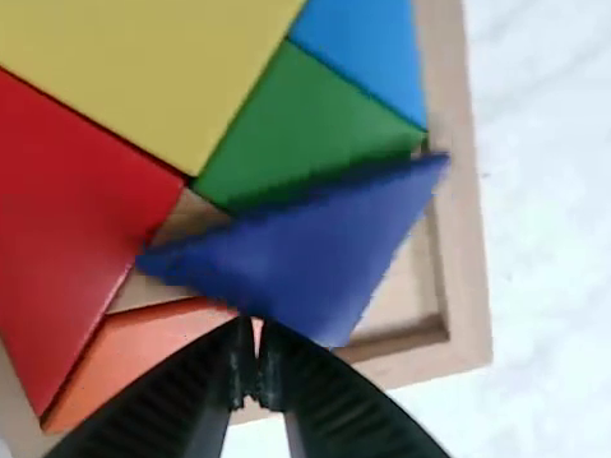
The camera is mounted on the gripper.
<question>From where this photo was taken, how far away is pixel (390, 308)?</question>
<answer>14.2 cm</answer>
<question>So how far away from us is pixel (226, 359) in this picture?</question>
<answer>11.4 cm</answer>
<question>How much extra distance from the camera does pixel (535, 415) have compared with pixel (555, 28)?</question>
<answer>3.4 cm</answer>
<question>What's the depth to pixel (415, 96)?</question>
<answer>11.9 cm</answer>
